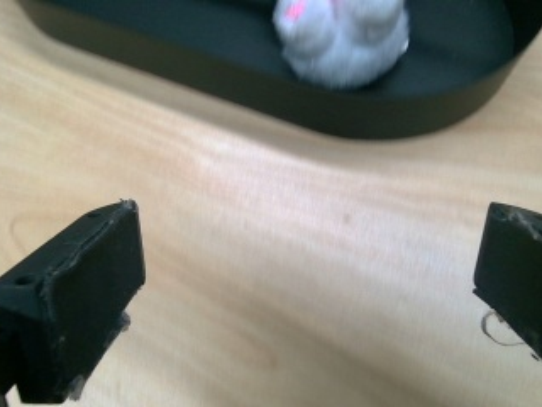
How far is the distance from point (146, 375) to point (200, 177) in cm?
8.0

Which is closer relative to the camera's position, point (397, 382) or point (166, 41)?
point (397, 382)

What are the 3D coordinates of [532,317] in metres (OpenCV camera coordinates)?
(0.054, 0.024, 0.075)

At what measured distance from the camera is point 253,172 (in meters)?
0.161

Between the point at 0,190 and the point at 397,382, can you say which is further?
the point at 0,190

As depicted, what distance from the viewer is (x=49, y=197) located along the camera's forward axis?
0.537 feet

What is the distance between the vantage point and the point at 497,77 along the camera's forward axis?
0.143 m

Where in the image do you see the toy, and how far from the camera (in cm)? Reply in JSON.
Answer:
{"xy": [341, 39], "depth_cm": 14.5}

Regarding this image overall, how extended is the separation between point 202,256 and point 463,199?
0.108 metres

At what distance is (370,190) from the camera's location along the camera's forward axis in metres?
0.154

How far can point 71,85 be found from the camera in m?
0.192

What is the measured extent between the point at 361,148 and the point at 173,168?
0.084 metres

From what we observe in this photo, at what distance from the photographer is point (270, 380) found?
125 mm

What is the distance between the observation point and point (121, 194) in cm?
16.2

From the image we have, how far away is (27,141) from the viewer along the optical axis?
17.8 centimetres

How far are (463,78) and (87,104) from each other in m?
0.184

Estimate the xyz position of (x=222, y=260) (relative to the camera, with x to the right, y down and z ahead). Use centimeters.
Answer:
(-1.9, 2.2, 14.5)

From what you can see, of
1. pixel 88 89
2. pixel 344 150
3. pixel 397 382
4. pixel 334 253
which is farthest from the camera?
pixel 88 89
